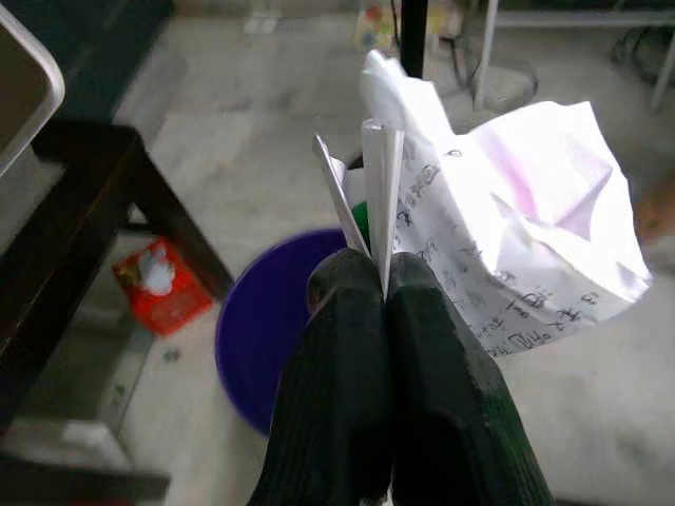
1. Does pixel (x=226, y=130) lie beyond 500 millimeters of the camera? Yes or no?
yes
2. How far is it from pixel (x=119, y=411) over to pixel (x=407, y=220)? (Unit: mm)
831 millimeters
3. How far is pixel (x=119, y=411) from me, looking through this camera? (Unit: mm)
775 millimeters
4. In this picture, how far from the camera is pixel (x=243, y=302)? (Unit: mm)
537 millimeters
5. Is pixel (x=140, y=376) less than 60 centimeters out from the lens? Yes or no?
no
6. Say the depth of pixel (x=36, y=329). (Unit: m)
0.407 meters
